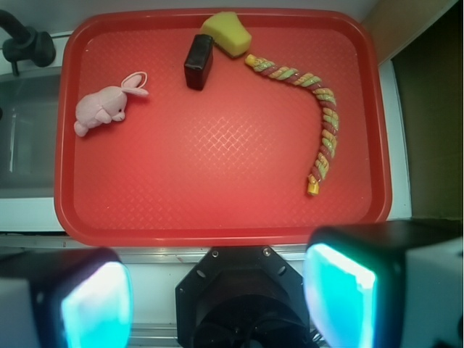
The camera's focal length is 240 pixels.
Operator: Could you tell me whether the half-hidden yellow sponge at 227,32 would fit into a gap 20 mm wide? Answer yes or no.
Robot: No
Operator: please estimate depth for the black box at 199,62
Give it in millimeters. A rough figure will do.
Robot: 259 mm
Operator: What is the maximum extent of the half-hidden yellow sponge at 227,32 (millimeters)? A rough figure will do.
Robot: 59 mm
